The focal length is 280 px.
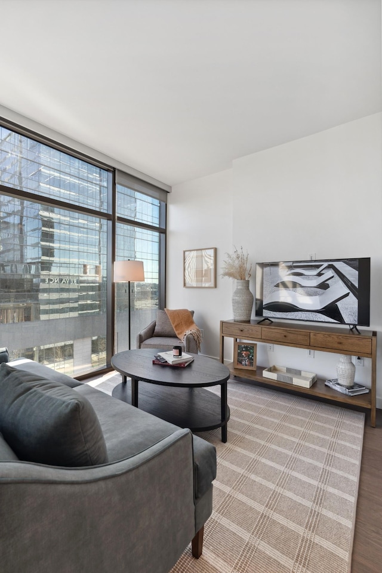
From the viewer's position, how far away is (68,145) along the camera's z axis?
3.16 metres

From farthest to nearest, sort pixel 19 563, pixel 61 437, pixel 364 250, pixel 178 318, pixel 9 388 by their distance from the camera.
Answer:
pixel 178 318, pixel 364 250, pixel 9 388, pixel 61 437, pixel 19 563

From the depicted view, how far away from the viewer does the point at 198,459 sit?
3.74 feet

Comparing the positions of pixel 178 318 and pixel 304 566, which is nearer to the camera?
pixel 304 566

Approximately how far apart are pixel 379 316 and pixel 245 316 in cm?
133

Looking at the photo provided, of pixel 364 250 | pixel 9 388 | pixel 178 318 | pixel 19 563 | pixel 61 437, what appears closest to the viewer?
pixel 19 563

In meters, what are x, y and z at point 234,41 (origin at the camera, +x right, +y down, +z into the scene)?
(0.30, -1.68, 1.89)

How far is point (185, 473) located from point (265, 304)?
2427 millimetres

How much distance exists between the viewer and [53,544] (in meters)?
0.64

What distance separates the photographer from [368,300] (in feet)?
8.39

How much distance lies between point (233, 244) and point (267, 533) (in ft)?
9.79

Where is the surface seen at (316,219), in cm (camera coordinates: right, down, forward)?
(139, -74, 306)

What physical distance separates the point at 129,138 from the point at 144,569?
3.49m

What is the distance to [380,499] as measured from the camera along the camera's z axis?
154 cm

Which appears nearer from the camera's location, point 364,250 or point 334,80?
point 334,80

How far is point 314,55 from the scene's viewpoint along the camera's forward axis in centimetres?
202

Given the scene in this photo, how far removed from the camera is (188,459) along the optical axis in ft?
3.47

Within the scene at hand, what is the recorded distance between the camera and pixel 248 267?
11.7ft

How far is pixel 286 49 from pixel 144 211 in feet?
9.29

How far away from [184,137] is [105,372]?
9.92ft

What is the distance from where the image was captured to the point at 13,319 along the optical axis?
9.23ft

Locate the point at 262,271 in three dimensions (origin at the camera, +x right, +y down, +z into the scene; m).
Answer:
(0.85, -0.17, 3.27)

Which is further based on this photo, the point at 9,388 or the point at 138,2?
the point at 138,2
